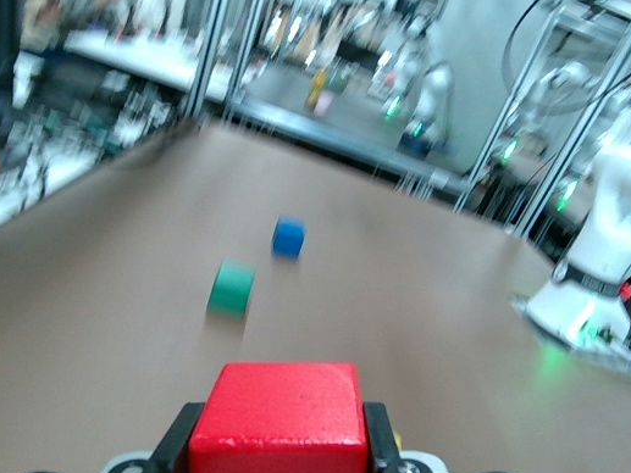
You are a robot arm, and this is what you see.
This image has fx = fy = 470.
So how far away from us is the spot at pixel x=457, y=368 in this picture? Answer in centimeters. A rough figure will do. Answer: Roughly 73cm
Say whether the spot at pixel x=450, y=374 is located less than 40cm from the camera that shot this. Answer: No
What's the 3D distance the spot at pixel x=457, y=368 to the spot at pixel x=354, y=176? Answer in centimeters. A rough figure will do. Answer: Roughly 100cm
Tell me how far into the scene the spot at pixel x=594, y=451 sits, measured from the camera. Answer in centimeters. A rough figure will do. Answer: Roughly 66cm
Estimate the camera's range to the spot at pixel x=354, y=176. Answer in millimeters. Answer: Roughly 1638mm
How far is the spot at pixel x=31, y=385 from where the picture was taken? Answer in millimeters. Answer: Roughly 442mm
